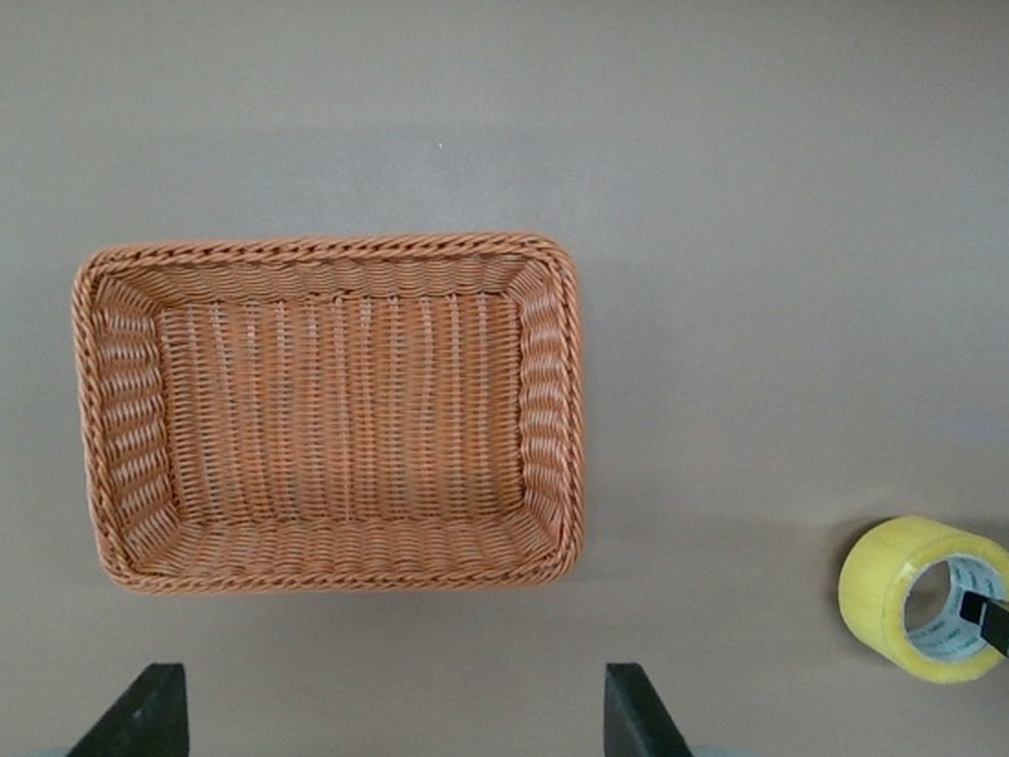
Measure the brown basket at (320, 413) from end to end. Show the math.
True size: about 34.1 cm
Opposite edges: (84, 421), (581, 408)
Size in the image = sqrt((581 - 84)^2 + (421 - 408)^2) = 497 px
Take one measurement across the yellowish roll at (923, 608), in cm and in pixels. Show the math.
True size: about 11.0 cm
Opposite edges: (903, 668), (952, 528)
Size in the image = sqrt((952 - 903)^2 + (668 - 528)^2) = 148 px
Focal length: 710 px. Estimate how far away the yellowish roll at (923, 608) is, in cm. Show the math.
Distance from the camera = focal length * true size / size in the image = 710 * 11.0 / 148 = 52.8 cm
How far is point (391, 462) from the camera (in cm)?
55.6
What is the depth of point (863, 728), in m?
0.59
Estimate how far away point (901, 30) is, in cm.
51.8
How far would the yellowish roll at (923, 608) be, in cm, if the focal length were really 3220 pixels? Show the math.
Distance from the camera = focal length * true size / size in the image = 3220 * 11.0 / 148 = 239.3 cm
